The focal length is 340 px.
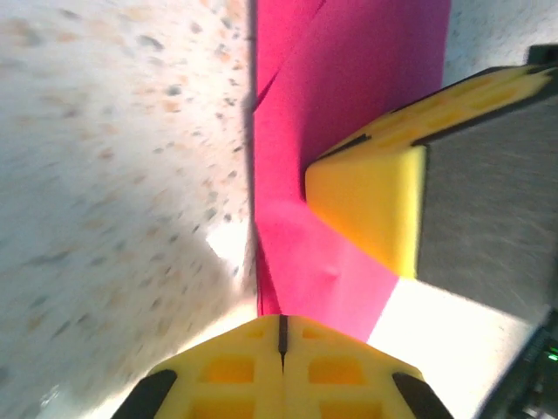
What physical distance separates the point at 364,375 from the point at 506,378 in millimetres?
319

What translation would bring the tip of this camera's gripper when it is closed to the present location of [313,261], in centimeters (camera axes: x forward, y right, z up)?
(2.3, 1.1, 1.6)

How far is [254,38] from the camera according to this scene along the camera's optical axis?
8.8 cm

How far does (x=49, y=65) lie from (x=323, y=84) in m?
0.07

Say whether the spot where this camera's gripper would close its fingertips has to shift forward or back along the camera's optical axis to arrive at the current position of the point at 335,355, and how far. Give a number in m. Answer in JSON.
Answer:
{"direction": "back", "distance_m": 0.023}

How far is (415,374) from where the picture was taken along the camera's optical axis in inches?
2.46

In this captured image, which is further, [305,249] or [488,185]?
[305,249]

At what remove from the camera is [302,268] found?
114 millimetres

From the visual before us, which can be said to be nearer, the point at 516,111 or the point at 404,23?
the point at 516,111

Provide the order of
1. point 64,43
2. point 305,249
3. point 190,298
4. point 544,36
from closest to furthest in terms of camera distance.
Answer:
point 64,43 → point 190,298 → point 305,249 → point 544,36

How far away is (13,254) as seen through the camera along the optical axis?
0.07m

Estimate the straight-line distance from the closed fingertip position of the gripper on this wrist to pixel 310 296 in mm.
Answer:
28

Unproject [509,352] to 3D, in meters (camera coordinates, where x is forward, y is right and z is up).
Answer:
(0.287, 0.197, -0.122)

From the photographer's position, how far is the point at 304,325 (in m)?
0.08

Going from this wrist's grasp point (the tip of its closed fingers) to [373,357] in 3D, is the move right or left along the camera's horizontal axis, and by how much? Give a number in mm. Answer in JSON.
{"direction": "right", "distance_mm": 18}

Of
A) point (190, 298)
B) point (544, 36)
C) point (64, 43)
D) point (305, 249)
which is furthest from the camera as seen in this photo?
point (544, 36)

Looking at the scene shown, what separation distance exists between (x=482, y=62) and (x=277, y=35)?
0.12 m

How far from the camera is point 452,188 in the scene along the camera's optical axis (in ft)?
0.25

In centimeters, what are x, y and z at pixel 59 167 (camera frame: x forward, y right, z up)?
(6.9, -4.5, 0.9)

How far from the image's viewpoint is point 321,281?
121 millimetres

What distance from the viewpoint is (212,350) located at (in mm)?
71

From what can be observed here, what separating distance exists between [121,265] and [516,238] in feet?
0.30

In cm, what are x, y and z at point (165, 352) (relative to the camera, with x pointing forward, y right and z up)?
(9.2, -3.1, -3.9)

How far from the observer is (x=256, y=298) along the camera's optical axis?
4.23 inches

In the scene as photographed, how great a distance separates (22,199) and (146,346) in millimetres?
47

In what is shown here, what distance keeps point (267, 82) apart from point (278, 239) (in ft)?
0.15

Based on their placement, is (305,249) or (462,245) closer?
(462,245)
